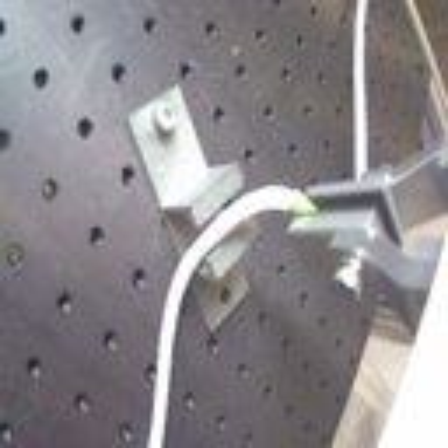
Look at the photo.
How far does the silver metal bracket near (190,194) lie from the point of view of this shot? roughly 154 mm
